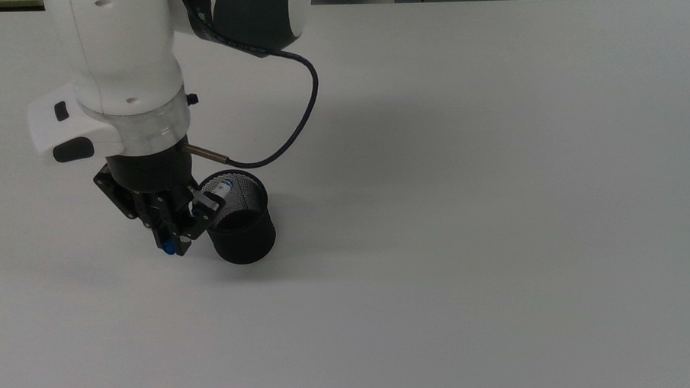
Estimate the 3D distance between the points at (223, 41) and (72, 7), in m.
0.131
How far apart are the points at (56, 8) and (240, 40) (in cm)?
13.9
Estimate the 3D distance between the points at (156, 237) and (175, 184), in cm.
11.8
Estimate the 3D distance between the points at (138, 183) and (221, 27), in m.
0.166
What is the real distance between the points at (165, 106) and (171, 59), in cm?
3.8
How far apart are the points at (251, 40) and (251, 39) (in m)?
0.002
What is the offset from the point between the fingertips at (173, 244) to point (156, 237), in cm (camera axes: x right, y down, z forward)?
-1.0, -0.7, -2.3
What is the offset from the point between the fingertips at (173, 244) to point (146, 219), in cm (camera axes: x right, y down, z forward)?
-1.2, -2.6, -4.7
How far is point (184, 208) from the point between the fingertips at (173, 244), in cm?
6.9
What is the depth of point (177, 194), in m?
0.660
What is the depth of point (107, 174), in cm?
68.6
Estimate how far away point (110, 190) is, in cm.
69.3
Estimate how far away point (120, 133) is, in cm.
56.3
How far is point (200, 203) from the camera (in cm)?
67.1
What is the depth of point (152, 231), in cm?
73.1
